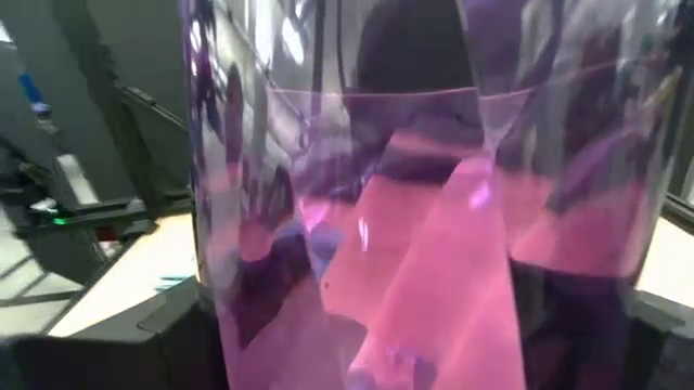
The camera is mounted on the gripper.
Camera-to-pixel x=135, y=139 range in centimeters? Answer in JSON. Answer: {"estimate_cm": 58.0}
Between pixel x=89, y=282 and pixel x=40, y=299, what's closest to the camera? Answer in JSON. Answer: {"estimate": "pixel x=89, y=282"}
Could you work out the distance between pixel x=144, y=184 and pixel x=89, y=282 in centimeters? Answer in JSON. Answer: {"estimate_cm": 18.9}
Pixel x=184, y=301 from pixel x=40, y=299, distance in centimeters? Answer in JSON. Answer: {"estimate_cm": 250.4}
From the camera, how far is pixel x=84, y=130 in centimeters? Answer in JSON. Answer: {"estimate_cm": 130.0}
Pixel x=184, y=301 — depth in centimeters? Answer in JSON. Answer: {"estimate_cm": 6.9}
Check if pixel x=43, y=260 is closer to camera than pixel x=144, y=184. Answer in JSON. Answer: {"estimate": false}
